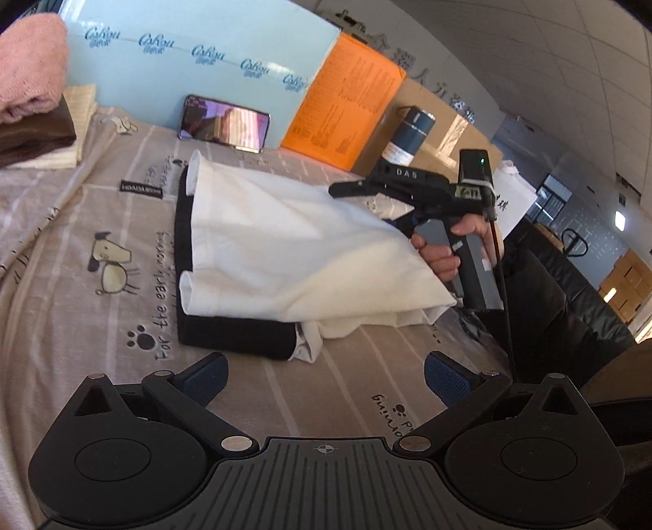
1. Please tell me whether point (526,69) or point (148,461) is farther from the camera.
Point (526,69)
2. Need depth of point (160,193) from the camera.
25.1 cm
3. Not the pixel distance, the real one: how far is point (331,43) from point (437,122)?
34.8 cm
4. What's the z-distance of point (437,122) from the camera?
65.2 cm
